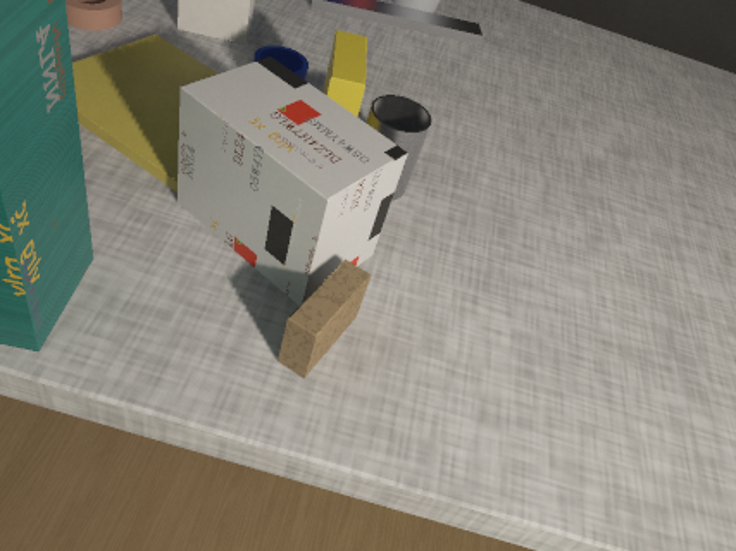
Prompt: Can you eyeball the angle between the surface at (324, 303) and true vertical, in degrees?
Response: 90

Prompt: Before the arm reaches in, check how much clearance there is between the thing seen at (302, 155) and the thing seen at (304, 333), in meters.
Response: 0.010

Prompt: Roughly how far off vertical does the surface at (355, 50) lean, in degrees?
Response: 89

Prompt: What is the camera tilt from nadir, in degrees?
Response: 43

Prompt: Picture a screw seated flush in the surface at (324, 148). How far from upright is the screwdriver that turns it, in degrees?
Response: 0

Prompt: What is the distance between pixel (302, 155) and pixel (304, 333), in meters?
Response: 0.100

